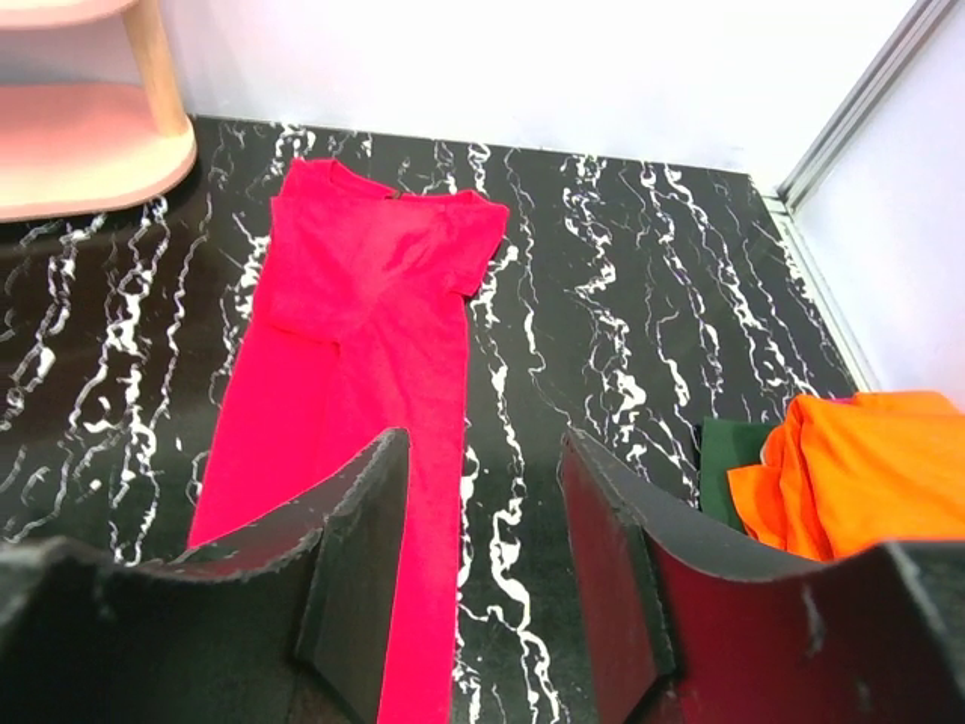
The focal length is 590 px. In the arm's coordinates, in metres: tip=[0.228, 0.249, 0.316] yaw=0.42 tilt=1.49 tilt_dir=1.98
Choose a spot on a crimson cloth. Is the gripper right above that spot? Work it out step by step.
Crimson cloth: at (353, 353)
Going straight down, the gripper lands at: (422, 656)
Gap right in the image ≈ -0.072 m
Gap up in the image ≈ 0.228 m
Image right, in the arm's axes = (cos(yaw), sin(yaw)) = (cos(0.42), sin(0.42)) = (0.913, 0.408)
Image up, in the arm's axes = (-sin(yaw), cos(yaw)) = (-0.408, 0.913)
Move = gap right · image right + gap up · image up = -0.072 · (0.913, 0.408) + 0.228 · (-0.408, 0.913) = (-0.159, 0.179) m
Goal = tip + move = (0.228, 0.249) + (-0.159, 0.179) = (0.069, 0.428) m
Distance to move = √((-0.159)² + 0.179²) = 0.239 m
Lined up (within 0.02 m)? 0.239 ≥ 0.02, so no
